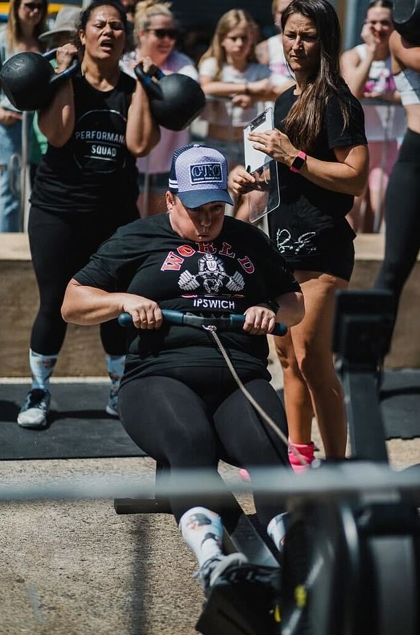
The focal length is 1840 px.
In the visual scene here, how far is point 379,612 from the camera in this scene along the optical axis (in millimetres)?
3913

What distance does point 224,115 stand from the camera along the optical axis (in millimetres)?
12332

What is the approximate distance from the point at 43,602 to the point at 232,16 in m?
7.37

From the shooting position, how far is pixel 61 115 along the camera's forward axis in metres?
8.33

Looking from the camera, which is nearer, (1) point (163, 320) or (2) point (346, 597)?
(2) point (346, 597)

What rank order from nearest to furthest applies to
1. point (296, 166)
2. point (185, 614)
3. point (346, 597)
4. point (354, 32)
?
point (346, 597) → point (185, 614) → point (296, 166) → point (354, 32)

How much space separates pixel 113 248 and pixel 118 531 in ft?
4.00

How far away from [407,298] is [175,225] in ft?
16.7

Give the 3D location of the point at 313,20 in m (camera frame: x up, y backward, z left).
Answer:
(1.15, -7.12, -0.40)

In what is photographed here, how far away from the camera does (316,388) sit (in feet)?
25.0

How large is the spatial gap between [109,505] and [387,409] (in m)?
3.00

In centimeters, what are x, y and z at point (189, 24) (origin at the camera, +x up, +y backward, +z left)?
(376, -2364, 26)

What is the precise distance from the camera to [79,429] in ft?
30.4

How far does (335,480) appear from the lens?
3559 mm

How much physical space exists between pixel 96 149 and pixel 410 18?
1.60m

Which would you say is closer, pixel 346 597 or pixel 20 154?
pixel 346 597

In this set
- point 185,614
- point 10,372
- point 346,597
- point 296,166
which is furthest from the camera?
point 10,372

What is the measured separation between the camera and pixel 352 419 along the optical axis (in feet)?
14.4

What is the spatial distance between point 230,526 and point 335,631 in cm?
142

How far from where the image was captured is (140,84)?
8.63m

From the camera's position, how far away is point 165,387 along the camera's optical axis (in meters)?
5.85

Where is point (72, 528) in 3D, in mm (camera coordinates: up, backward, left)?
(-812, -7074, 530)

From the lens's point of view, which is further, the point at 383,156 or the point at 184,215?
the point at 383,156
